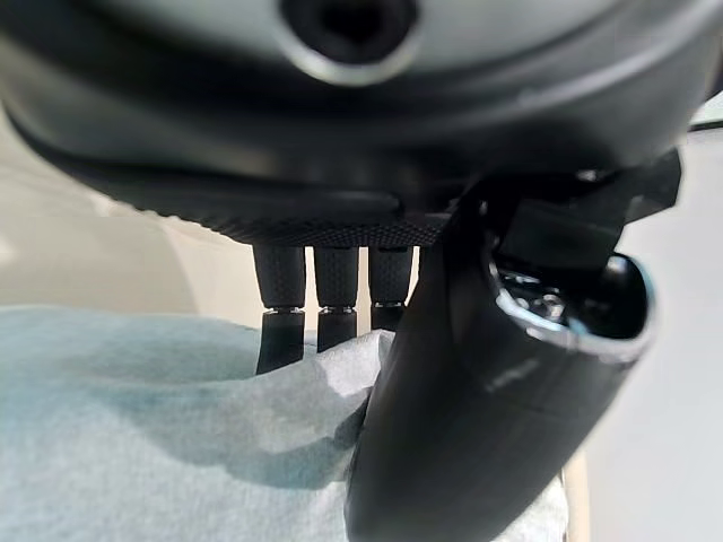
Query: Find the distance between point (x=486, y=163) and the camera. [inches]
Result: roughly 2.4 inches
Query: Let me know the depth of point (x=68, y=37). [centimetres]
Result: roughly 4.8 centimetres
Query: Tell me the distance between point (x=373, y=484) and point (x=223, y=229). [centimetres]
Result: roughly 8.6 centimetres
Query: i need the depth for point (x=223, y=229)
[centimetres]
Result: roughly 9.2 centimetres
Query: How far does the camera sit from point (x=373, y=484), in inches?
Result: roughly 4.1 inches
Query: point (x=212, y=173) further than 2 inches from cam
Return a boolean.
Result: true
